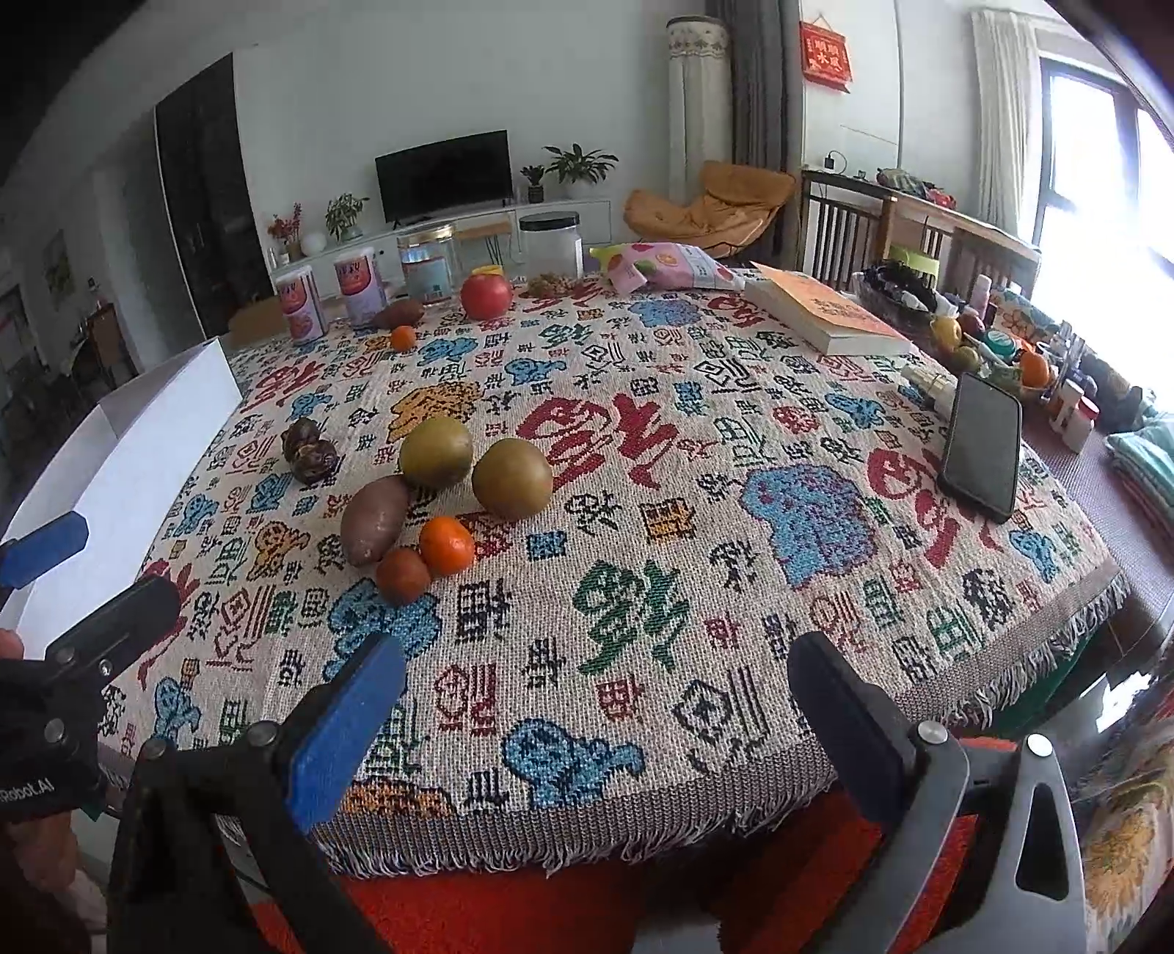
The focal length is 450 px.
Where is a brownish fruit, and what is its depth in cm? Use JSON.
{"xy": [511, 478], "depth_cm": 25.4}
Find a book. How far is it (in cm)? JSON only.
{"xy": [813, 310], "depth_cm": 44.1}
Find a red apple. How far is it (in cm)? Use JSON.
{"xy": [486, 296], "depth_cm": 51.0}
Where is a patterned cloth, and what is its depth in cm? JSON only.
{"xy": [596, 697], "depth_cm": 19.5}
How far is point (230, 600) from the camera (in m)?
0.24
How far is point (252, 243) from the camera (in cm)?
204.5
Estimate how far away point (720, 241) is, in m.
1.62
